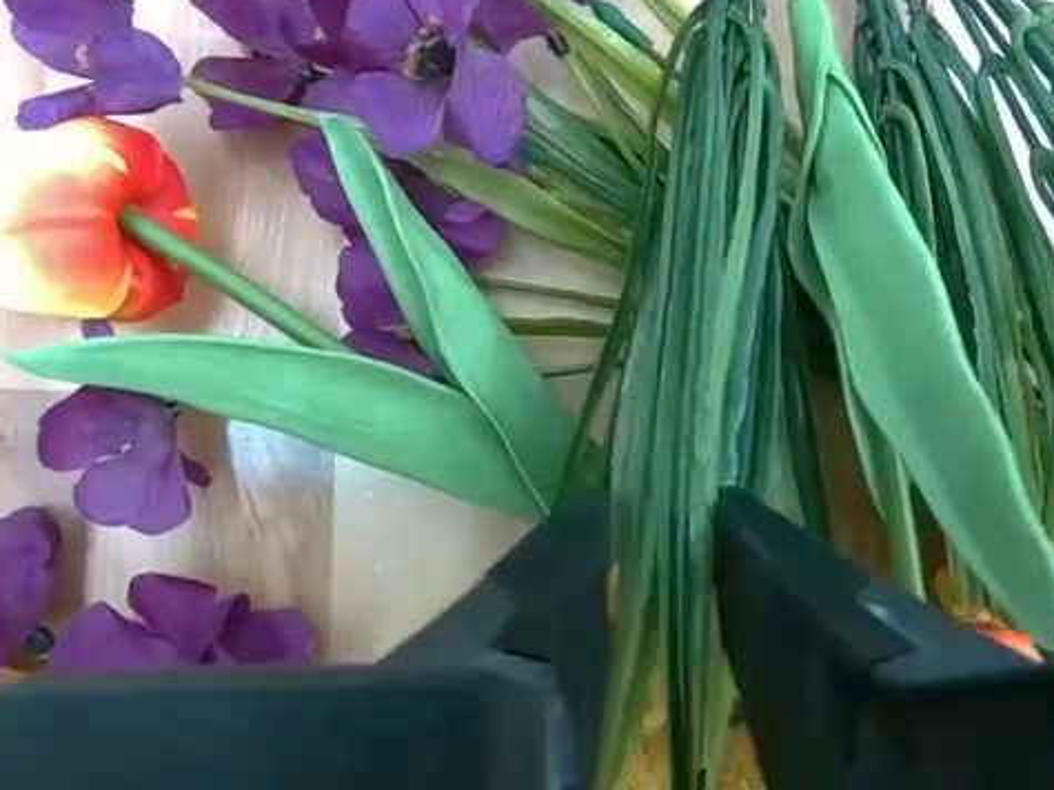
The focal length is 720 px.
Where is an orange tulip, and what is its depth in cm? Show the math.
Pixel: (41, 256)
Edge pixels: (56, 313), (81, 119)
Apparent size = sqrt((81 - 56)^2 + (313 - 119)^2) = 196 px
Actual size: about 3.0 cm
Depth = focal length * actual size / apparent size = 720 * 3.0 / 196 = 11.0 cm
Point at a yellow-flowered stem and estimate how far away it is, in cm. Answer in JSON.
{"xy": [154, 236], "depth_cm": 11.5}
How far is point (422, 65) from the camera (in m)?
0.12
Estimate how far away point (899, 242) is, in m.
0.10
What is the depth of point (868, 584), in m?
0.07
